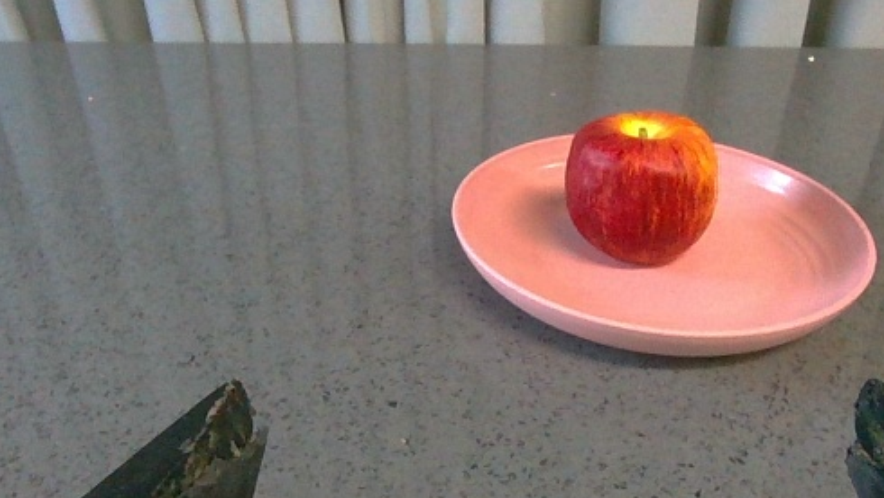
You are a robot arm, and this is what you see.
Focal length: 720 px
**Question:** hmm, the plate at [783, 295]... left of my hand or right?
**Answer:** right

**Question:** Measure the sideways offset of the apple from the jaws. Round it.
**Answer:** right by 6 centimetres

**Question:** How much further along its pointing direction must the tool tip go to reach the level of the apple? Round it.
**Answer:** 20 centimetres

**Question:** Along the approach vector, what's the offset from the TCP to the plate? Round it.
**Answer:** 19 centimetres

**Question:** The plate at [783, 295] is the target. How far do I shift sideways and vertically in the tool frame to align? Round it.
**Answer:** right by 13 centimetres, then down by 12 centimetres

